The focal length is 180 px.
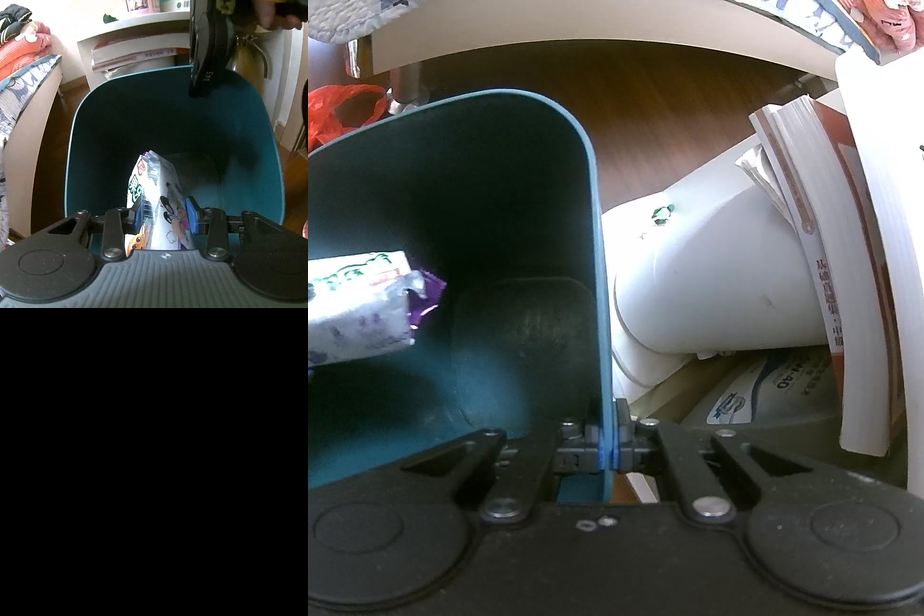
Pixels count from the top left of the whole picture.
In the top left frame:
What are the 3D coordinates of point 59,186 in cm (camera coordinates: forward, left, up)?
(54.7, 32.8, -10.9)

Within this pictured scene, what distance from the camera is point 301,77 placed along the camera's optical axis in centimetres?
31.4

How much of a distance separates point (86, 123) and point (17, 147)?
0.221 metres

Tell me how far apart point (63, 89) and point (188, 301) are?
1.452 m

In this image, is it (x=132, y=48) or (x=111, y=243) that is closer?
(x=111, y=243)

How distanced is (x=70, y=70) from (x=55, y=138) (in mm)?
721

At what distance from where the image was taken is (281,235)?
0.058 metres

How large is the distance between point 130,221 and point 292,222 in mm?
456

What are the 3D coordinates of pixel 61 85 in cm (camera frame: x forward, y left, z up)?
(115.9, 71.1, 52.1)

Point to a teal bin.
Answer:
(96, 142)

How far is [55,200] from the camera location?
0.508 m

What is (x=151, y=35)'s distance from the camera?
27.1cm

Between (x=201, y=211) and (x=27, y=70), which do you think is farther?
(x=27, y=70)

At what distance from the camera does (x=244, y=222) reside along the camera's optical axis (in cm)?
8.0

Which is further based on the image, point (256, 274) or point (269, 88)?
point (269, 88)

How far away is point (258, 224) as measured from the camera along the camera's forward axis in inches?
3.15

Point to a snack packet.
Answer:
(153,189)

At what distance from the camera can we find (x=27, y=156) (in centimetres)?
32.6

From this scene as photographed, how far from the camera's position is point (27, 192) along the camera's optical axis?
10.82 inches
